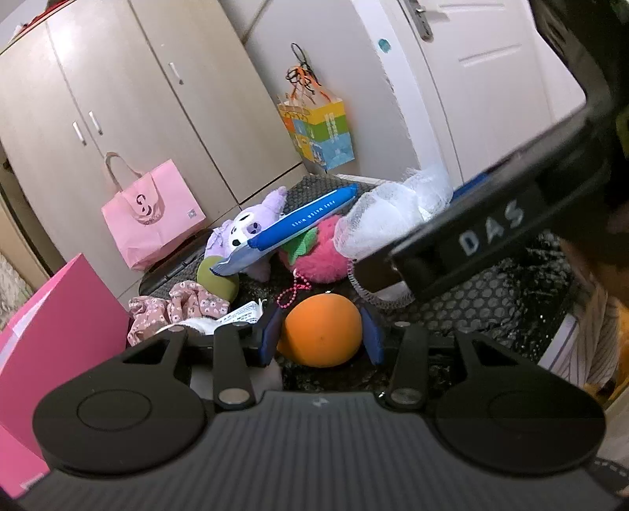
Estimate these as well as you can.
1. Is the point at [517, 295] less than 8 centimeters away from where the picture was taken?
No
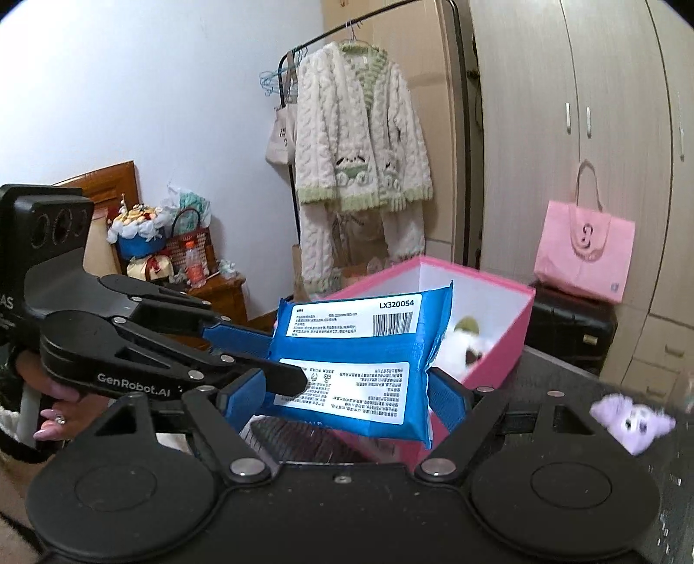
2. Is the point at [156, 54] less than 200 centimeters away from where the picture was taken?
Yes
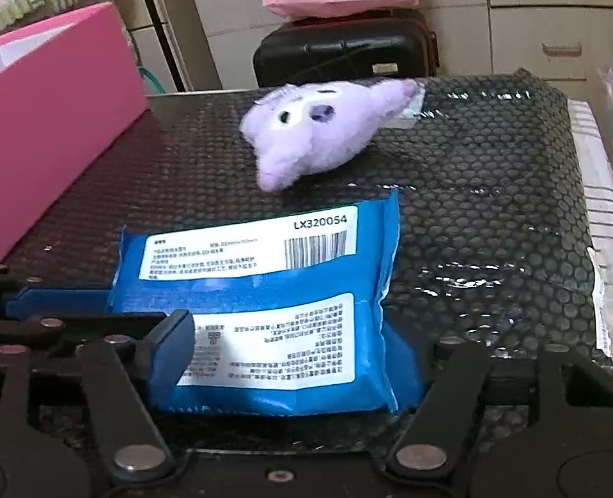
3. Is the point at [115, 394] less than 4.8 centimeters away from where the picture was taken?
No
